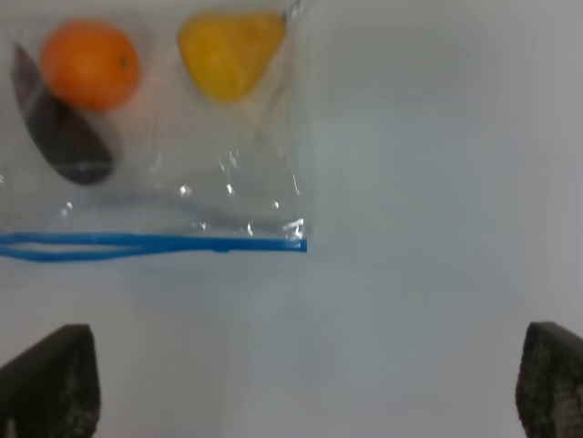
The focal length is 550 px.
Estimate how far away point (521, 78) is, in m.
0.41
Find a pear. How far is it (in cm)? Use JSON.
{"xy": [228, 49], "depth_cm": 41.1}
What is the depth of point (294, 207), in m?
0.42
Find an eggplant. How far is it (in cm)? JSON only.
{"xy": [69, 145], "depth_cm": 47.6}
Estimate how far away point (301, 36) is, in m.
0.47
